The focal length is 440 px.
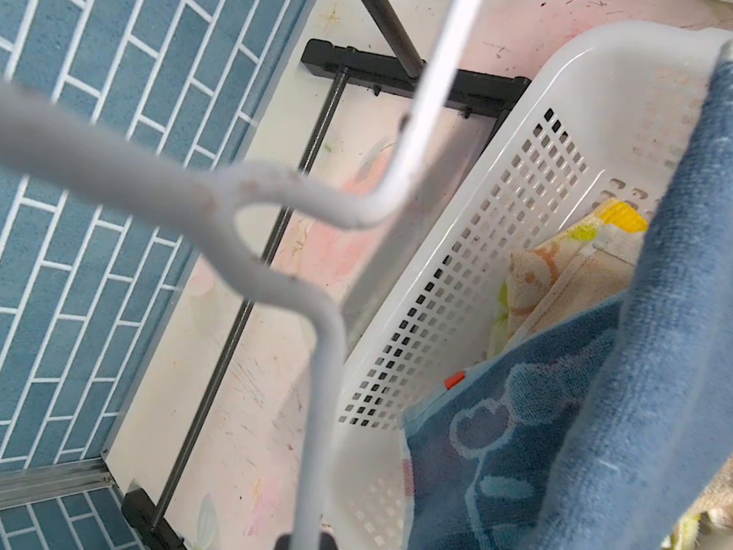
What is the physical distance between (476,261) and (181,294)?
16.48 inches

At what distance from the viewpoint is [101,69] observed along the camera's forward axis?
0.406 m

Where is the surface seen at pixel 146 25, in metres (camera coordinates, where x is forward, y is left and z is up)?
(0.424, 0.223, 0.235)

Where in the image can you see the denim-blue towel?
(679, 345)

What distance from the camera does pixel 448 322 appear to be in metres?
0.349

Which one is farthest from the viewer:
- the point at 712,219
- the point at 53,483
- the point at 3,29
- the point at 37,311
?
the point at 53,483

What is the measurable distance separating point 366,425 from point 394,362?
56 millimetres

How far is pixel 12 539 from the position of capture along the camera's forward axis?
497 mm

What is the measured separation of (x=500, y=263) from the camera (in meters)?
0.340

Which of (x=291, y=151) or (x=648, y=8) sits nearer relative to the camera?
(x=648, y=8)

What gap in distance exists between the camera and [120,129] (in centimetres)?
44.4

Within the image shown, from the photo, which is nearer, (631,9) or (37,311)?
(631,9)

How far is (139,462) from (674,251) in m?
0.647

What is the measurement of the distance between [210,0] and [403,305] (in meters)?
0.386

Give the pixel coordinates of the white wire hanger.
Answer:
(324, 385)

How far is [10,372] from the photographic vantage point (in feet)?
1.459

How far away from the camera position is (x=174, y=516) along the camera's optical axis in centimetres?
51.8

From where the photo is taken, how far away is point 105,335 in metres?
0.523

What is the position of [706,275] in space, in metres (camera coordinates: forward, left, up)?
(0.108, -0.073, 0.000)
